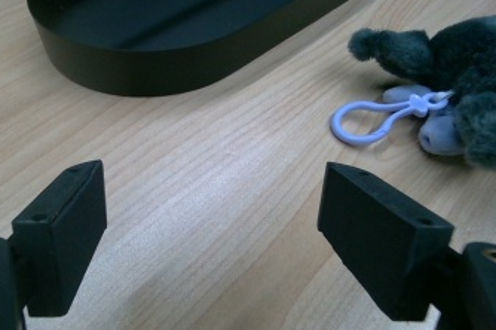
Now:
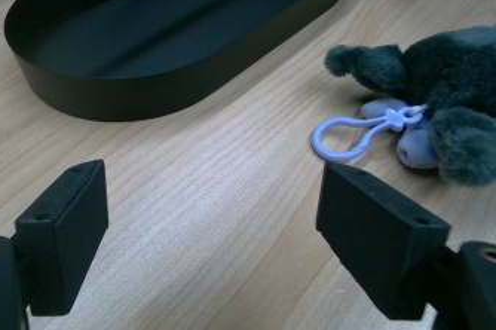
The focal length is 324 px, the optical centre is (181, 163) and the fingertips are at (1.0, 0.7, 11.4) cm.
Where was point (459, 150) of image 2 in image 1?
[487, 133]
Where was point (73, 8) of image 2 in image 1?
out of view
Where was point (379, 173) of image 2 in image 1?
[397, 160]
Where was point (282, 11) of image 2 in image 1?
out of view
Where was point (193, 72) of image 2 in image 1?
[215, 49]
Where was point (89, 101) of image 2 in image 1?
[108, 75]
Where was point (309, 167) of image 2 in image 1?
[328, 149]
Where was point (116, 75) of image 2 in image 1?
[137, 47]
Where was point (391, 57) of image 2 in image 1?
[418, 42]
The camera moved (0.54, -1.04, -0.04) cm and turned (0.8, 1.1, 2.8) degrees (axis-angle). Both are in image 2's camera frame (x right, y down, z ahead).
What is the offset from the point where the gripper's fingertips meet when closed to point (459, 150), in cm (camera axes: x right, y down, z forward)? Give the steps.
Same point in image 1: (487, 133)
Lens distortion: small
Corrected for the turn = (487, 133) rotated by (-0.8, -1.1, -2.8) degrees = (473, 124)
Parallax in y = 124 − 150 = -26 px
Pixels from centre = 124 − 163 = -39 px
Depth = (focal length × move down − pixels from centre × move ahead) / parallax = (324 × (-1.04) − (-39) × (-0.04)) / (-26) = (-336.96 − 1.56) / (-26) = -338.52 / (-26) = 13.0 cm
Right of the camera = (x − centre x) × depth / focal length = (459 − 181) × 13.0 / 324 = 11.2 cm
Down from the camera = (y − centre y) × depth / focal length = (150 − 163) × 13.0 / 324 = -0.5 cm
Offset = (right, down, depth) − fingertips = (11.2, -0.5, 13.0) − (1.0, 0.7, 11.4) = (10.2, -1.2, 1.6) cm
Would the fingertips close on that exact spot? no
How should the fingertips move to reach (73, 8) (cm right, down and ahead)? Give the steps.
Same point in image 1: out of view, so can't triangulate
Estimated depth ≈ 25.6 cm
Right of the camera ≈ -8.6 cm
Down from the camera ≈ -12.4 cm
Offset = (right, down, depth) − fingertips = (-8.6, -12.4, 25.6) − (1.0, 0.7, 11.4) = (-9.6, -13.1, 14.2) cm
Would the fingertips close on that exact spot? no
